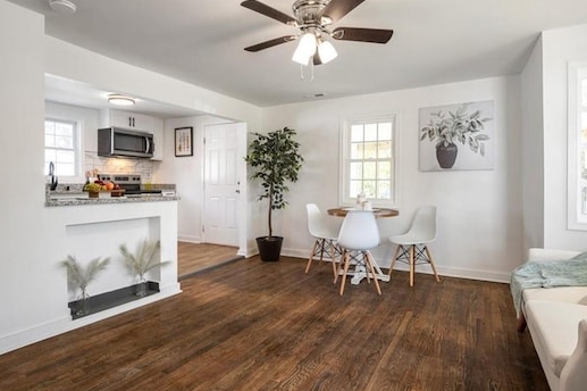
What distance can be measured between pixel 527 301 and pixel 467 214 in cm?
220

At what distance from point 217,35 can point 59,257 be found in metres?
2.15

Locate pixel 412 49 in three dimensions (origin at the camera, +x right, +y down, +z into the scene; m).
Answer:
(1.09, -1.33, 3.08)

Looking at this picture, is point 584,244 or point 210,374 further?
point 584,244

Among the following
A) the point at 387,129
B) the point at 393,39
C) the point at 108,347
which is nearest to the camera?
the point at 108,347

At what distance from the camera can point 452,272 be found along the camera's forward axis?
4.23 meters

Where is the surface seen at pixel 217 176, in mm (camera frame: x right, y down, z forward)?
(-1361, -340, 6041)

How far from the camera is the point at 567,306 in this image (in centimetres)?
189

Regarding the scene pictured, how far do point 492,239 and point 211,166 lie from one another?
4.46 m

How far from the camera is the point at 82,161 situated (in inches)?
210

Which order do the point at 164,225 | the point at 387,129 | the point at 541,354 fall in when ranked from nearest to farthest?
the point at 541,354
the point at 164,225
the point at 387,129

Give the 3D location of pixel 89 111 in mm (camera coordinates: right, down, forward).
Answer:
(-3322, -1360, 5449)

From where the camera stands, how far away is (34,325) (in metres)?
2.44

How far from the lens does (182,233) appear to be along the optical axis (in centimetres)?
654

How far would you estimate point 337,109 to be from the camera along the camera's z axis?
16.2ft

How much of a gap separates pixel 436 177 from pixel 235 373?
3.35 m

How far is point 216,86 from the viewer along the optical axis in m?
4.25

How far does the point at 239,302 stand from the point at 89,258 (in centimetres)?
139

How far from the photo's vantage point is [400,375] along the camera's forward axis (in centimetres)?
207

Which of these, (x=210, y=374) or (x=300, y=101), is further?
(x=300, y=101)

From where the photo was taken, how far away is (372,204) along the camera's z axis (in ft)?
15.4

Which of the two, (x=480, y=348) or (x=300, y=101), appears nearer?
(x=480, y=348)

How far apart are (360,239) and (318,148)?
197cm
